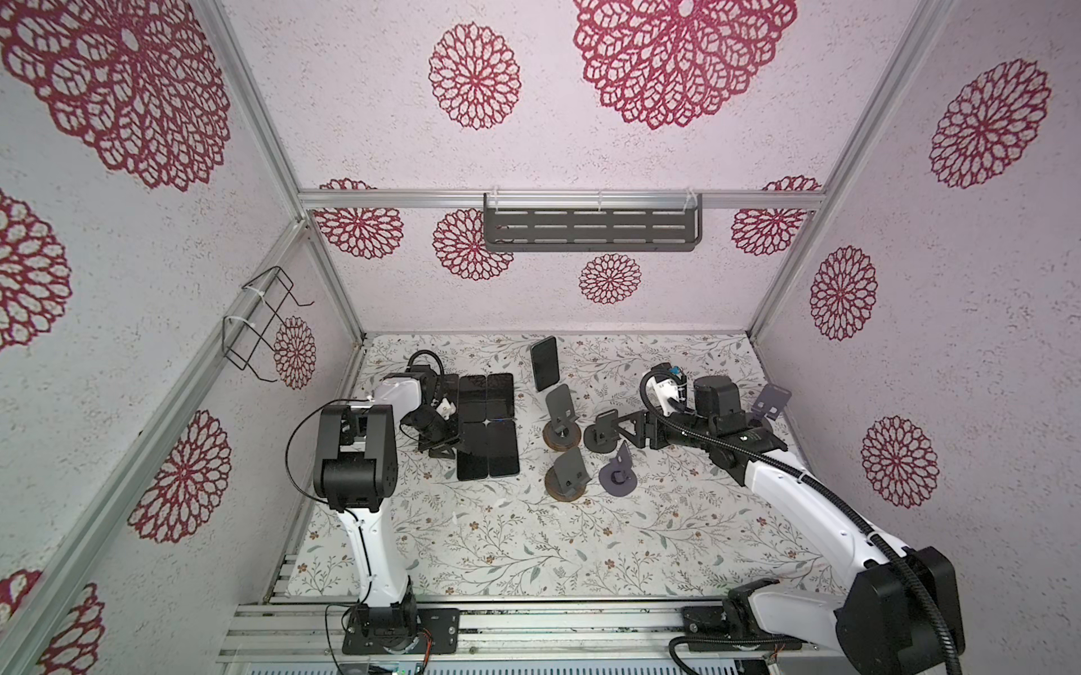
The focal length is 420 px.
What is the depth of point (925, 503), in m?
0.746
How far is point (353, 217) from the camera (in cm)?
99.8
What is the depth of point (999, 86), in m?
0.618
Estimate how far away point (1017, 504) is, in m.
0.598
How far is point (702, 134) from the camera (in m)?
0.859
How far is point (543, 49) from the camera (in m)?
0.752
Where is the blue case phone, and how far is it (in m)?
(499, 393), 1.101 m
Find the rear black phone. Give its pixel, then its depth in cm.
(544, 355), 100.5 cm
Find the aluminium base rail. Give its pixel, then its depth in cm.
(258, 631), 76.7 cm
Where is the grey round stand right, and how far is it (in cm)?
(769, 403), 98.2 cm
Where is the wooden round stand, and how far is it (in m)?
(567, 479), 0.875 m
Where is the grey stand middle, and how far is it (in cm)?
(602, 437), 96.3 cm
